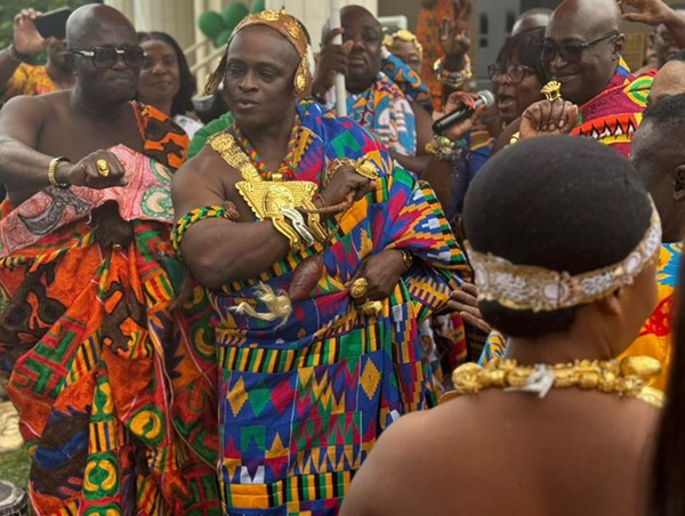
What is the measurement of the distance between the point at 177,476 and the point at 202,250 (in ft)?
3.57

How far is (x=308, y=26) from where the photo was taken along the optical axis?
6164 millimetres

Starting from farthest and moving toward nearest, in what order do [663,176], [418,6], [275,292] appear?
[418,6]
[275,292]
[663,176]

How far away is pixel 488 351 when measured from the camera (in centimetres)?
252

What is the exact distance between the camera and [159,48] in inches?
226

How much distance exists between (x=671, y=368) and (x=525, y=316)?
50 cm

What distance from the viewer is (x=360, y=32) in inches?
216

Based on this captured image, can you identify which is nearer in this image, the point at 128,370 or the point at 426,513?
the point at 426,513

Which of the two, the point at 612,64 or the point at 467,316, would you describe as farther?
the point at 612,64

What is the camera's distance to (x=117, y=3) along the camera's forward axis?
1003cm

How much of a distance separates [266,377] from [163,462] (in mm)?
645

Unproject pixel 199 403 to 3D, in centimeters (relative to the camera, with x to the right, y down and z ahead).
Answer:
(-57, 58, 408)

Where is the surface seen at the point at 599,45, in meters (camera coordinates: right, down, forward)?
(1.01, -0.84, 4.00)

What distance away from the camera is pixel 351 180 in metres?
3.58

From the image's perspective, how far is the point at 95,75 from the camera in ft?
14.2

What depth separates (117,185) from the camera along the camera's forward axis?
3811 mm

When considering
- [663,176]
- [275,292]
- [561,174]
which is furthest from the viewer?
[275,292]

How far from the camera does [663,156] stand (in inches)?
101

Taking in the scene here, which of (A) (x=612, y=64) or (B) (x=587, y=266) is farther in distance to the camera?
(A) (x=612, y=64)

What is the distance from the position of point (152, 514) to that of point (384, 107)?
240 cm

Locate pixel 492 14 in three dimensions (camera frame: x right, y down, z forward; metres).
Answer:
(1.63, -2.64, 11.02)

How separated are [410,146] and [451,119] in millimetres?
837

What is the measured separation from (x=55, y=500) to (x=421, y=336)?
1.68 metres
